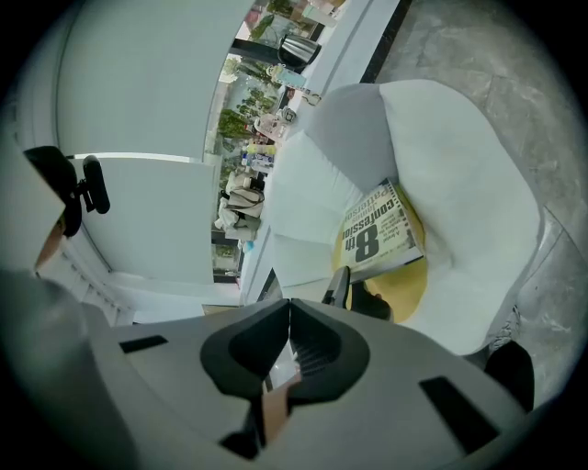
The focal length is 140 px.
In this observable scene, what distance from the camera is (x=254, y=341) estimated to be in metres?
0.066

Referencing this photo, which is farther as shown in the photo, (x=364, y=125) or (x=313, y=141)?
(x=313, y=141)

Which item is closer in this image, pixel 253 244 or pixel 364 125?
pixel 364 125

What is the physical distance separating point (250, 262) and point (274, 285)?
20.86 inches

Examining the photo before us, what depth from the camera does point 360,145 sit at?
302 millimetres

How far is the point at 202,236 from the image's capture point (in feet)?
3.767

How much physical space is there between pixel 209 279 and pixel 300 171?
1798 mm

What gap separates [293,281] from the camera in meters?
0.591

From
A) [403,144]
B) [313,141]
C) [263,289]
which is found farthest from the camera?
[263,289]

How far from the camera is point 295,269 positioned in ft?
1.933

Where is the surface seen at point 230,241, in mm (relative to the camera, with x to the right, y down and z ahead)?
(-651, 91, 1330)

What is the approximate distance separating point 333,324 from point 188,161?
1.112 metres

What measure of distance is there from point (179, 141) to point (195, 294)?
1868 millimetres

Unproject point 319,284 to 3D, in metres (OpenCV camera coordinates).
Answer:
(0.099, 0.203, 0.526)

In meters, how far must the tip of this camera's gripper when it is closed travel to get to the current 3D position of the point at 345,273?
0.184

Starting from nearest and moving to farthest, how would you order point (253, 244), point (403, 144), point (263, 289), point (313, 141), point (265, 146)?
1. point (403, 144)
2. point (313, 141)
3. point (265, 146)
4. point (253, 244)
5. point (263, 289)

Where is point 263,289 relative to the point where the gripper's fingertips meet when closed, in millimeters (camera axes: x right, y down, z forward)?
(-399, 690, 1607)

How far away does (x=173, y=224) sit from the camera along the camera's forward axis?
984 mm

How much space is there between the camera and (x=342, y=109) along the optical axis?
274 millimetres

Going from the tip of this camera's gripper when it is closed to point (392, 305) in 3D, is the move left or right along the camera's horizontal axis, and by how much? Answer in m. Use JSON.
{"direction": "right", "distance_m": 0.245}

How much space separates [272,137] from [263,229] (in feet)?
2.098

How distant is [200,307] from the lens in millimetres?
1828

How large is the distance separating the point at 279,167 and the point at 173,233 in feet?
3.963

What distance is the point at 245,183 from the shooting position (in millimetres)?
936

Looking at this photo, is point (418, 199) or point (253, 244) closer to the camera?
point (418, 199)

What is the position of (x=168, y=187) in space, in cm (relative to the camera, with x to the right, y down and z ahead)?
(-92.7, -33.5, 78.6)

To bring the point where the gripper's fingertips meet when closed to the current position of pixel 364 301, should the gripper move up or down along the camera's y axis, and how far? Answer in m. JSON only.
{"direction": "down", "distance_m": 0.074}
